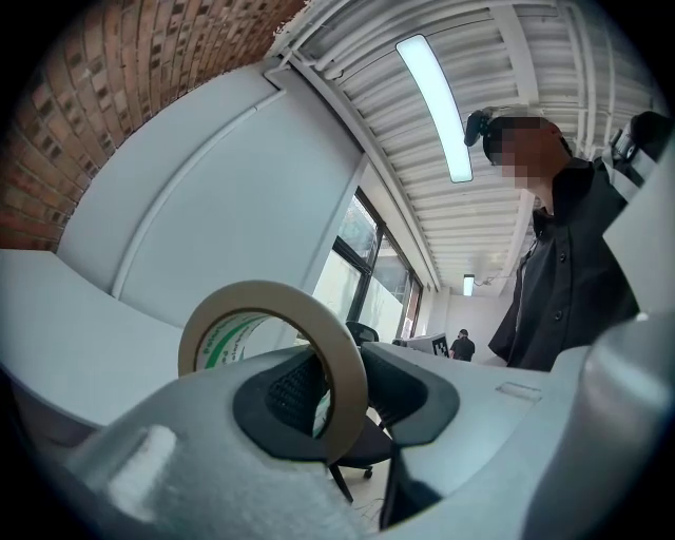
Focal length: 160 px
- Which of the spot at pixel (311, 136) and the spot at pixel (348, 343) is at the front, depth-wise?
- The spot at pixel (348, 343).
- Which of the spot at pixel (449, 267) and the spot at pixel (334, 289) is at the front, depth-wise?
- The spot at pixel (334, 289).
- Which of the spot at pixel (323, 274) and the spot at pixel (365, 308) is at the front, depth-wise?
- The spot at pixel (323, 274).
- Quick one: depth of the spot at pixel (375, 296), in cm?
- Around 234 centimetres.
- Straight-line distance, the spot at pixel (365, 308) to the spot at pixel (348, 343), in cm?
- Around 218 centimetres.
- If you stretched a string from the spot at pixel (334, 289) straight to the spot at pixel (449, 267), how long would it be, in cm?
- Around 299 centimetres.
